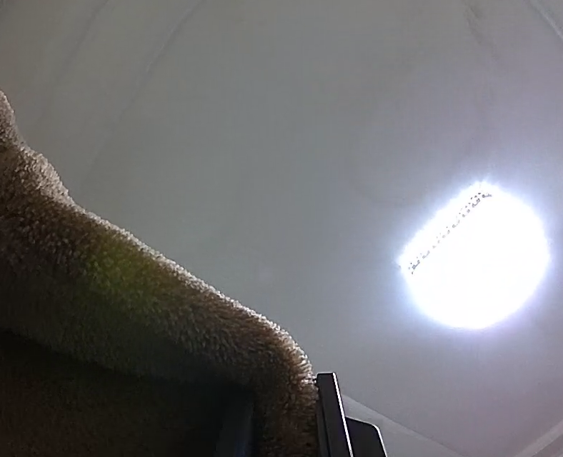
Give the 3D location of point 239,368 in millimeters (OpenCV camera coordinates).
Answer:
(-9, 30, 92)

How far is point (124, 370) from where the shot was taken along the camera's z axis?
9.1cm

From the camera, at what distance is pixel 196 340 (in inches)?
3.54

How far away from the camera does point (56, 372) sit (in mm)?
89

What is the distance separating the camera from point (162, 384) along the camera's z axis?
92 millimetres

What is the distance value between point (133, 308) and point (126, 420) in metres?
0.027

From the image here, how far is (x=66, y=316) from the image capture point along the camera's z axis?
87mm

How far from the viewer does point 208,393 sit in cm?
9.4

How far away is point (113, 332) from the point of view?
88 millimetres

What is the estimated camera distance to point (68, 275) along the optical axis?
0.084m

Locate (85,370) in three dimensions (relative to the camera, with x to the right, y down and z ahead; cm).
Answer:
(-4.5, 3.2, 9.1)

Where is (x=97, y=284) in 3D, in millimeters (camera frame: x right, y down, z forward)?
(-38, 11, 85)

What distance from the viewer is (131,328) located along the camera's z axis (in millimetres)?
87
